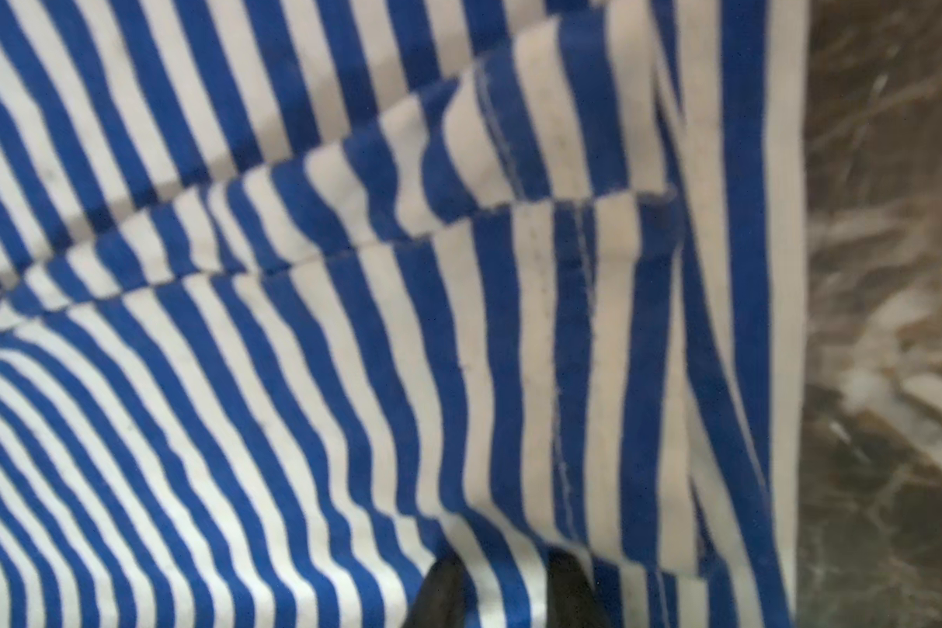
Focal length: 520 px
From fingertips to the striped cloth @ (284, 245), what's the distance? Tell me briefly. Answer: Roughly 6.8 centimetres.
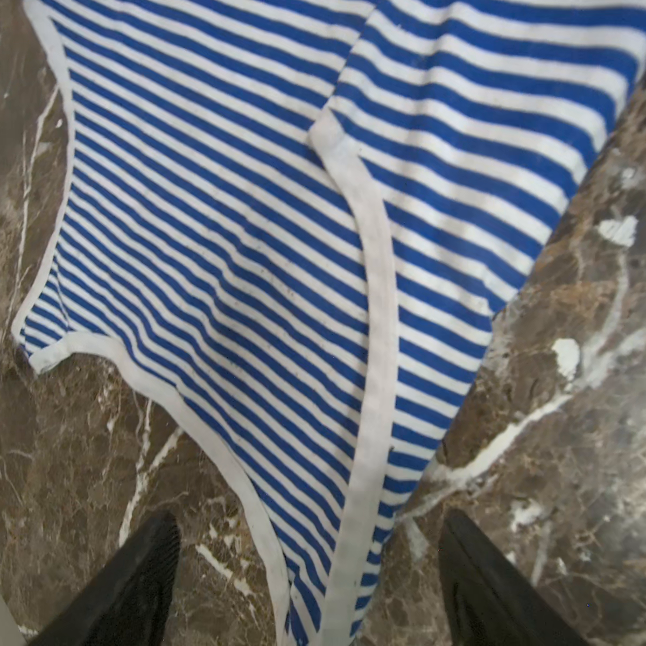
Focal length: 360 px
From fingertips to the striped cloth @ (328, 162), what's the distance? Tell me briefly. Answer: Roughly 12.5 centimetres.
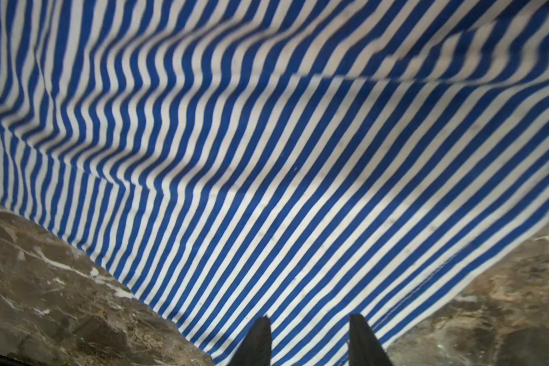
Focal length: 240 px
From fingertips to the striped cloth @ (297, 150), what's the distance? Tell me briefly. Answer: Roughly 8.1 centimetres.
